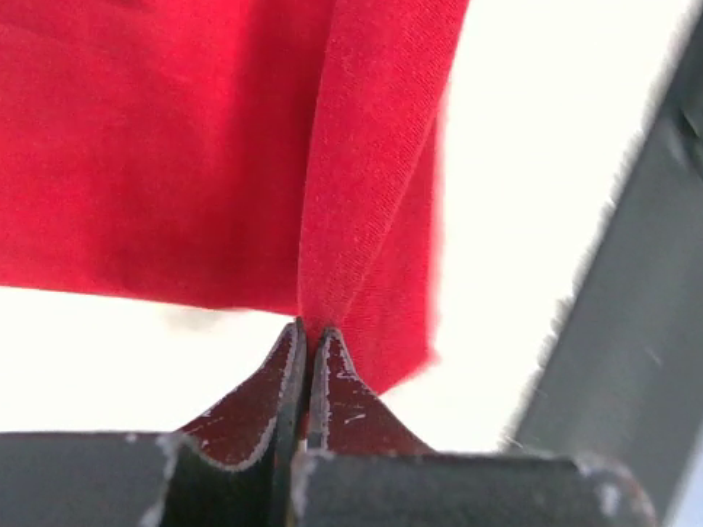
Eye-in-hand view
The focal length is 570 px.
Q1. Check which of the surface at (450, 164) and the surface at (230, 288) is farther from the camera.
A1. surface at (450, 164)

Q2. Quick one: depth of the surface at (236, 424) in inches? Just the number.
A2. 3.3

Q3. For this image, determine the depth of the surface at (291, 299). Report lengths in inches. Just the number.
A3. 9.0

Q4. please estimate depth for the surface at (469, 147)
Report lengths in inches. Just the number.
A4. 10.5

